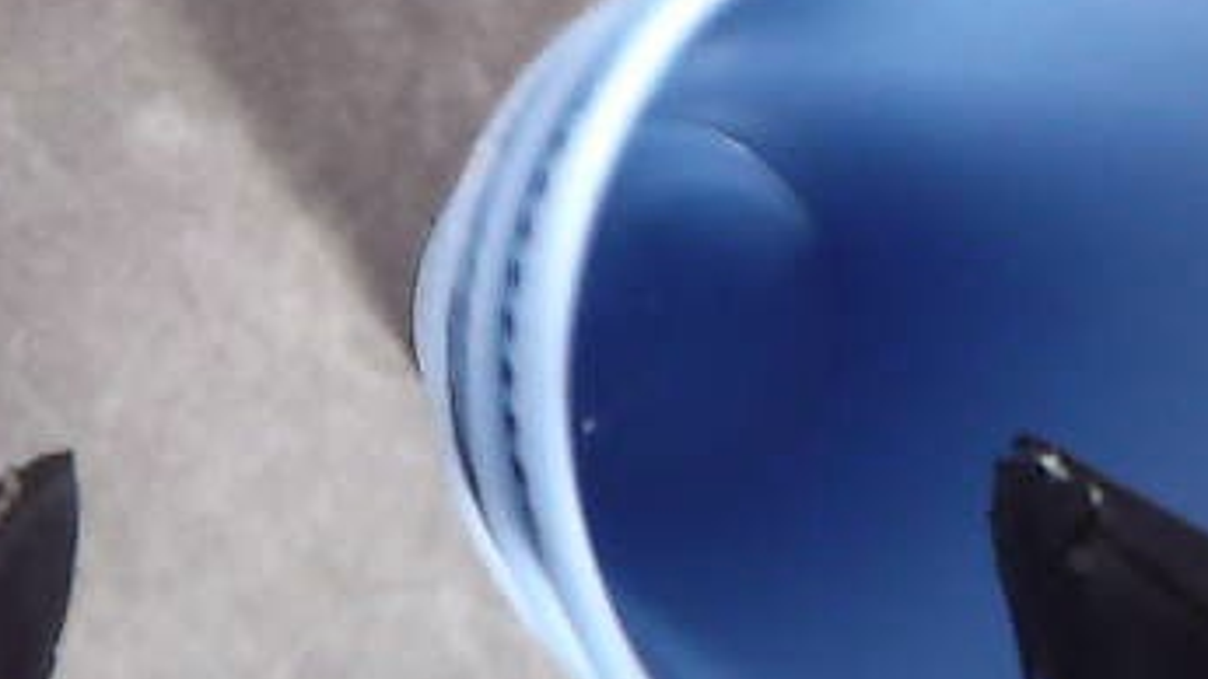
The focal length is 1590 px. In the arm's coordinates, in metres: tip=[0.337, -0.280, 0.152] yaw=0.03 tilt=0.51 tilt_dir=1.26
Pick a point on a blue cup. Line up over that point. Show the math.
Blue cup: pixel (1010, 131)
Where the gripper would land: (554, 559)
Offset right in the picture: about 0.062 m
Offset up in the picture: about 0.041 m
Picture right, in the arm's axes = (cos(yaw), sin(yaw)) = (cos(0.03), sin(0.03)) = (1.000, 0.030)
Picture up, in the arm's axes = (-sin(yaw), cos(yaw)) = (-0.030, 1.000)
Move = offset right * picture right + offset up * picture up = 0.062 * (1.000, 0.030) + 0.041 * (-0.030, 1.000) = (0.061, 0.043) m
Goal = tip + move = (0.337, -0.280) + (0.061, 0.043) = (0.398, -0.237) m
Length of the move = sqrt(0.061^2 + 0.043^2) = 0.075 m
Already lined up (within 0.02 m)? 0.075 >= 0.02, so no
